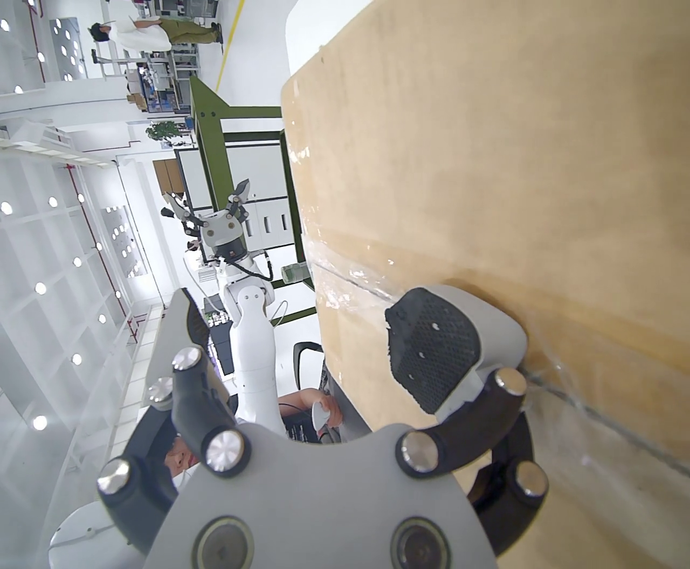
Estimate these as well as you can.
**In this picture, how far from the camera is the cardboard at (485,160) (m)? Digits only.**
0.06

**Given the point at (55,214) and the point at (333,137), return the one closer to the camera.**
point at (333,137)

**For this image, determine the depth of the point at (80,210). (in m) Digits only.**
5.18

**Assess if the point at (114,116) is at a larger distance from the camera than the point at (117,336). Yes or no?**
No

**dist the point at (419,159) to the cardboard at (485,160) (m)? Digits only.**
0.02

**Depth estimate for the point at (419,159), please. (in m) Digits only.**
0.08

